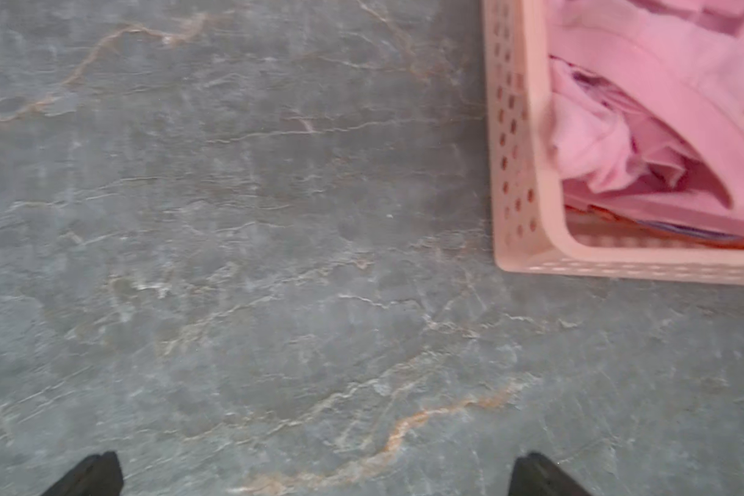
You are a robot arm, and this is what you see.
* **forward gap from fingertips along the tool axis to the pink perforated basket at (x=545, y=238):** 0.112 metres
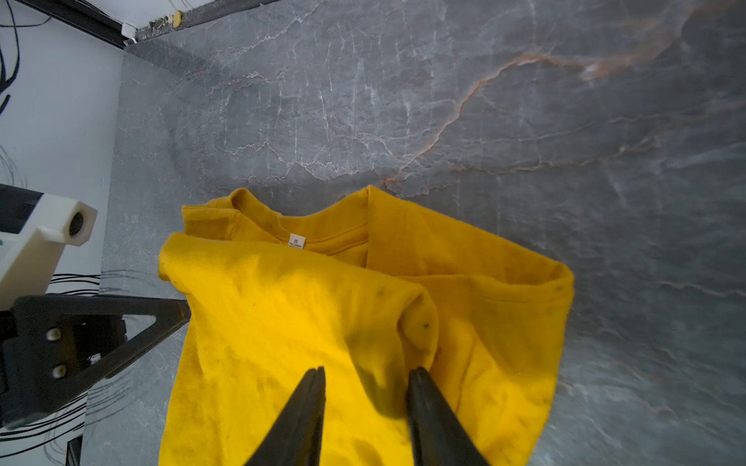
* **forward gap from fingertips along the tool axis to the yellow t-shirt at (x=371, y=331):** 0.012 metres
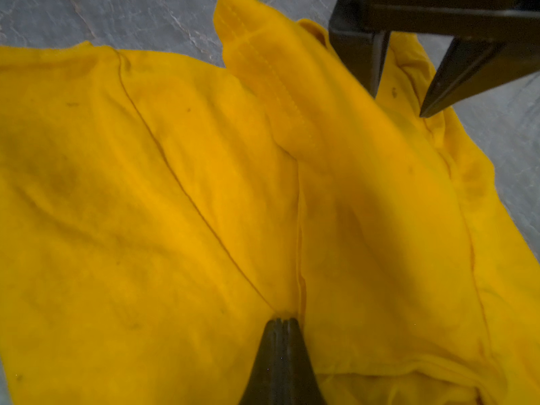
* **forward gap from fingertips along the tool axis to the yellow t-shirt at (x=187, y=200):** 0.029 metres
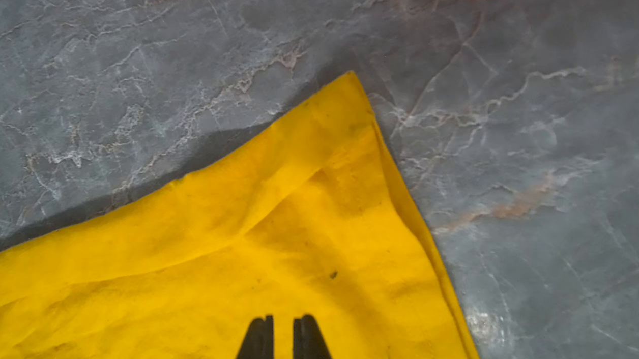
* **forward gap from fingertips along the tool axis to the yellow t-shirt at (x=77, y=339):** 0.068 metres
